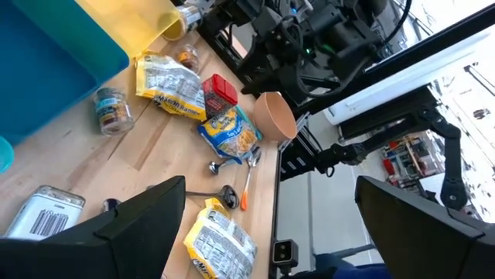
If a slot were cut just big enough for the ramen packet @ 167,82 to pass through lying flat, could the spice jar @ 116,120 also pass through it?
yes
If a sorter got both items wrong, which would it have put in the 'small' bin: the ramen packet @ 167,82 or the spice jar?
the ramen packet
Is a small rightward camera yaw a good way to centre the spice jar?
no
